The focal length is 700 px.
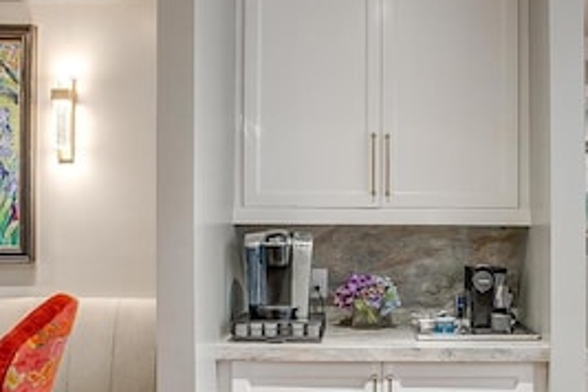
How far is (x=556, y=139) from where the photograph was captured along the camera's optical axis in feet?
7.95

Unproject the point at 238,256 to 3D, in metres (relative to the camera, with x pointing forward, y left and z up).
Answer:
(3.08, 0.23, -0.27)

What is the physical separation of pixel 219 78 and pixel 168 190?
0.54 m

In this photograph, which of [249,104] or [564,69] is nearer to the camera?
[564,69]

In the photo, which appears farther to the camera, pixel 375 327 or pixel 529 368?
pixel 375 327

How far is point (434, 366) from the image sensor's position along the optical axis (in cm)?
252

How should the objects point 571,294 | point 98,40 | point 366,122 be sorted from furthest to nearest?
point 98,40
point 366,122
point 571,294

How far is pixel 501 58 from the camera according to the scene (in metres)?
2.78

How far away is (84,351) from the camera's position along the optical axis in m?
3.23

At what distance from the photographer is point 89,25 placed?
11.7 ft

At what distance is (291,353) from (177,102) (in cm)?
98

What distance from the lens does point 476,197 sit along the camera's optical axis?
2.77 metres

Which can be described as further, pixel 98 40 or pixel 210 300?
pixel 98 40

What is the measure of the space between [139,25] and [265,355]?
1.81 m

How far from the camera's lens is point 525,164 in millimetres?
2733

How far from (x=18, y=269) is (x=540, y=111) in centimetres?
259

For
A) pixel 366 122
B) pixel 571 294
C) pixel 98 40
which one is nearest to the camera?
pixel 571 294

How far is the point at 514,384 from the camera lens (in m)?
2.47

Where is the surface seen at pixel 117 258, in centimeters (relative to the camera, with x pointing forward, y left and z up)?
(353, 84, -31)

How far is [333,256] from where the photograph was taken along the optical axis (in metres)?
3.16

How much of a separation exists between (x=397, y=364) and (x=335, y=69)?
3.96ft

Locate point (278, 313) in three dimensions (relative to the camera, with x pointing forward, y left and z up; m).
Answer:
(2.68, 0.05, -0.46)

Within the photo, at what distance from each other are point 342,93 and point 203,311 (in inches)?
41.2
